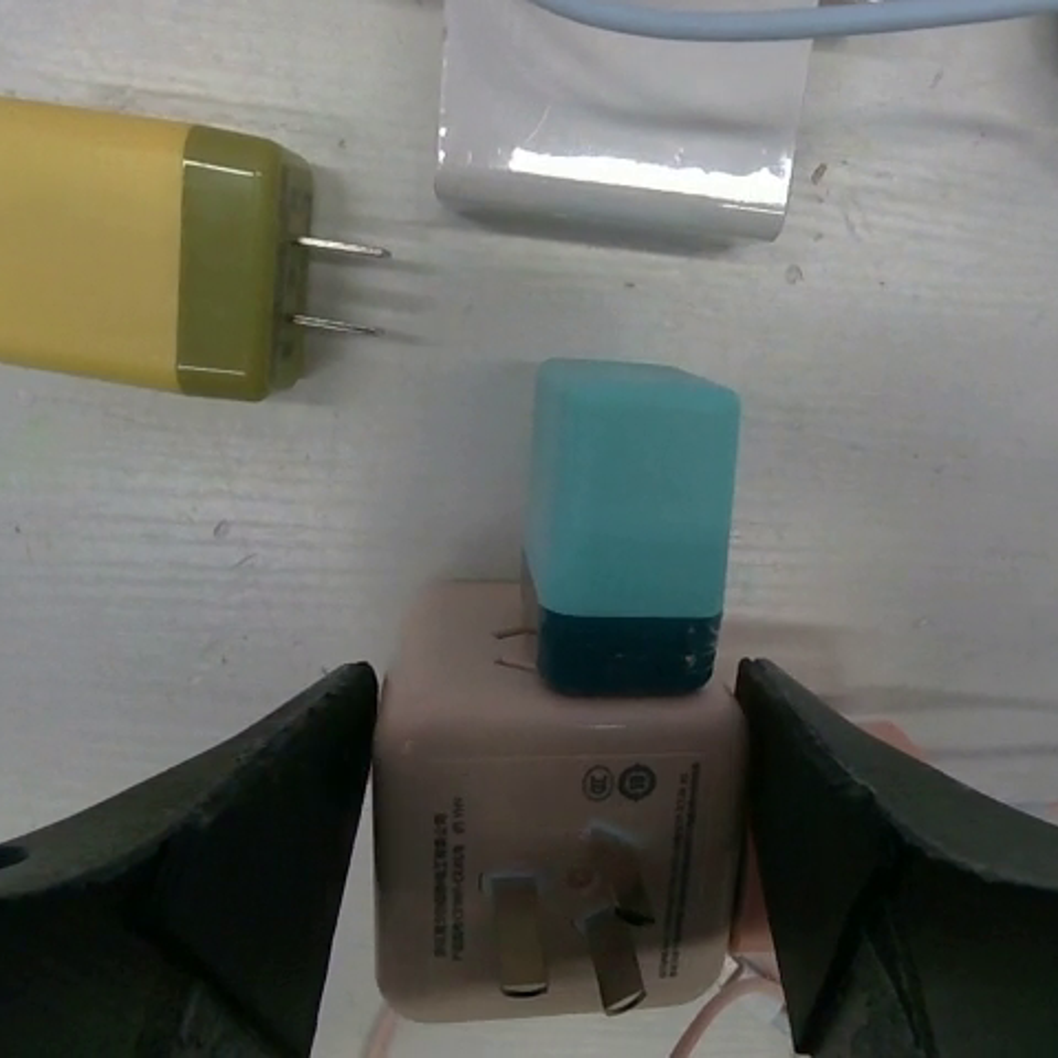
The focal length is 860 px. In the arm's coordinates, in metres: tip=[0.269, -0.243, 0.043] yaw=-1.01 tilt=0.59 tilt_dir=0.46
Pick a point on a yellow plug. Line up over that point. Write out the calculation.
Yellow plug: at (142, 243)
Going straight down, the gripper lands at: (557, 677)
Offset right in the picture ≈ -0.062 m
Offset up in the picture ≈ 0.070 m
Picture right, in the arm's axes = (cos(yaw), sin(yaw)) = (cos(-1.01), sin(-1.01)) = (0.532, -0.847)
Picture up, in the arm's axes = (-sin(yaw), cos(yaw)) = (0.847, 0.532)
Move = offset right × picture right + offset up × picture up = -0.062 × (0.532, -0.847) + 0.070 × (0.847, 0.532) = (0.026, 0.090) m
New position = tip + move = (0.269, -0.243) + (0.026, 0.090) = (0.295, -0.153) m
Length of the move = √(0.026² + 0.090²) = 0.094 m
Already lined up (within 0.02 m)? 0.094 ≥ 0.02, so no
